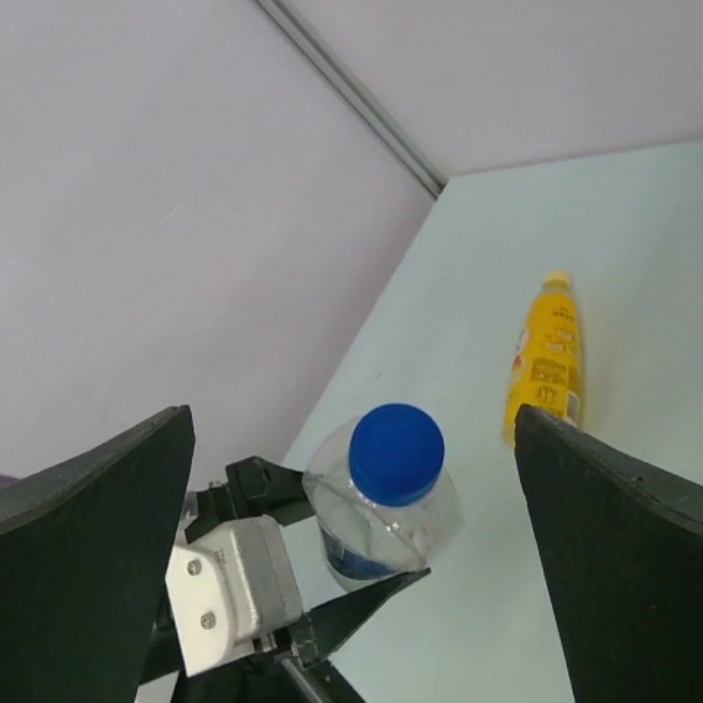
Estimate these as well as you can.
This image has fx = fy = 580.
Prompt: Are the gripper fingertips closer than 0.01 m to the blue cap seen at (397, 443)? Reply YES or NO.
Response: NO.

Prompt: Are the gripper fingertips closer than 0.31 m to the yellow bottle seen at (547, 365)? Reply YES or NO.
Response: NO.

